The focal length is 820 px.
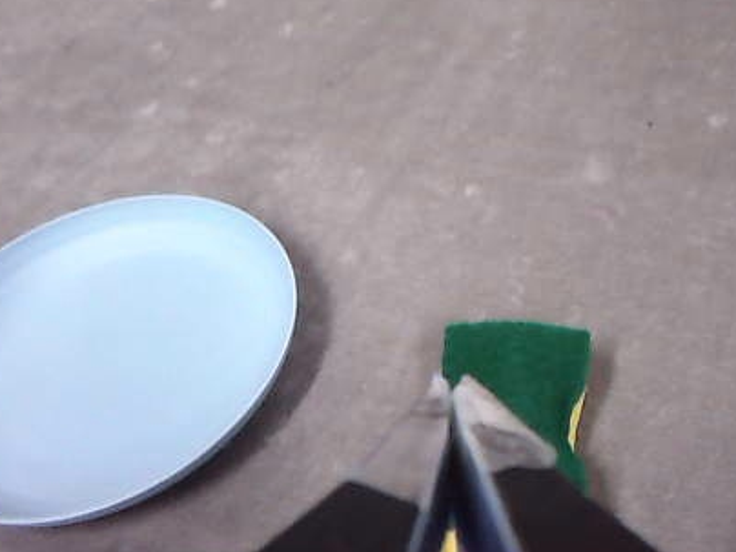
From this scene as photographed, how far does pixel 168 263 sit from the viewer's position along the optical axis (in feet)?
1.574

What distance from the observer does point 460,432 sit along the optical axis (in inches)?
4.40

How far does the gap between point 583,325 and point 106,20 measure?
1.617ft

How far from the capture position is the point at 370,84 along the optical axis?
0.576m

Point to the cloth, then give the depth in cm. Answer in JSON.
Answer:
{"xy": [525, 383], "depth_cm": 35.1}

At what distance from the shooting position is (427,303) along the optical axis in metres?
0.436

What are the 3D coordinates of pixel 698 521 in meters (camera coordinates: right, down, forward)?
(0.136, 0.102, 0.331)

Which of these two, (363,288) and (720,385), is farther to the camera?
(363,288)

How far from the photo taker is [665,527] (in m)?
0.333

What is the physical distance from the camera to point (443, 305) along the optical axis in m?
0.432

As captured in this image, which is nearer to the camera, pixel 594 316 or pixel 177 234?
pixel 594 316

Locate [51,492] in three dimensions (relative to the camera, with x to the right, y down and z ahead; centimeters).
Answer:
(-14.1, 9.7, 39.2)

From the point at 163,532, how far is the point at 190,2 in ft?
1.537

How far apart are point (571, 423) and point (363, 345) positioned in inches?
4.80

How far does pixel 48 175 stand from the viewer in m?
0.566

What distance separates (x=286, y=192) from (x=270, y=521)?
0.216 m

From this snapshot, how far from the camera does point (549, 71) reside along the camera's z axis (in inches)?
21.70

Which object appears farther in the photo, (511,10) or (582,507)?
(511,10)
